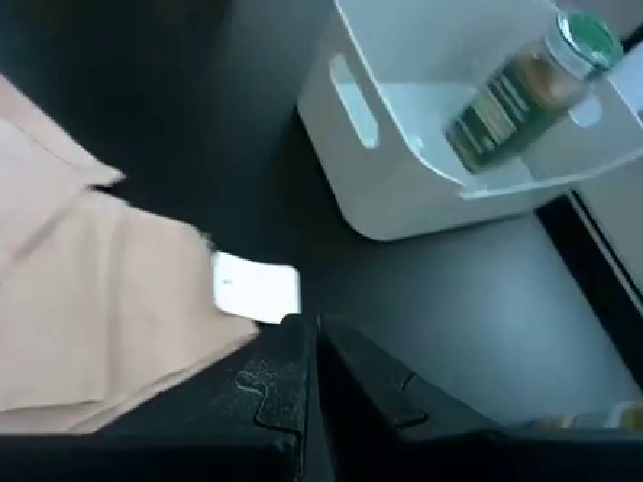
Q: Measure longest side of the white tag at (257, 288). (Unit: centimeters) Format: JSON
A: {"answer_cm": 4.9}
Q: Which one is closer up, the cloth at (15, 311) or the white tag at (257, 288)? Format: JSON
A: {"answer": "cloth"}
Q: Estimate depth: the green-lidded spice jar at (540, 84). (Unit: centimeters) Format: JSON
A: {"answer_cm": 28.1}
Q: Not the pixel distance, the real one: how far is the cloth at (15, 311) from the white tag at (257, 288), in centimeters? Format: JSON
A: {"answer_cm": 11.4}
